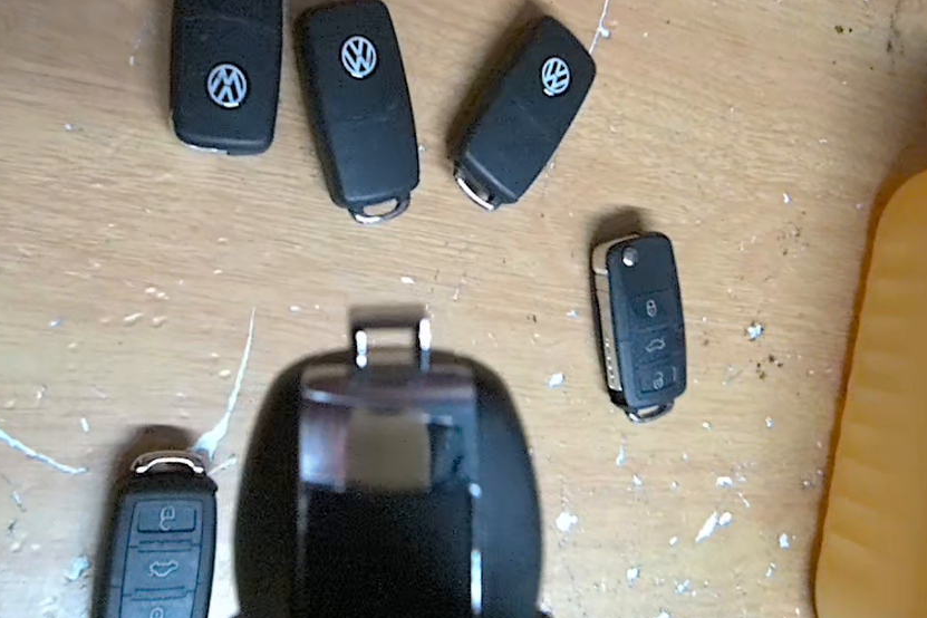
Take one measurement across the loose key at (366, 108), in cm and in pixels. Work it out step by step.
True size ~ 3.5 cm
Edge pixels: (309, 121), (410, 99)
Size in the image = sqrt((410 - 309)**2 + (121 - 99)**2) = 103 px
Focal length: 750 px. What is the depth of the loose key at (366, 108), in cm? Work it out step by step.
Depth = focal length * true size / size in the image = 750 * 3.5 / 103 = 25.5 cm
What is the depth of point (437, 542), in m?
0.075
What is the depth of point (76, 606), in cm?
23.2
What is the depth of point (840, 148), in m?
0.350
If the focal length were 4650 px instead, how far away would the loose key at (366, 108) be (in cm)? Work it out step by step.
Depth = focal length * true size / size in the image = 4650 * 3.5 / 103 = 158.0 cm
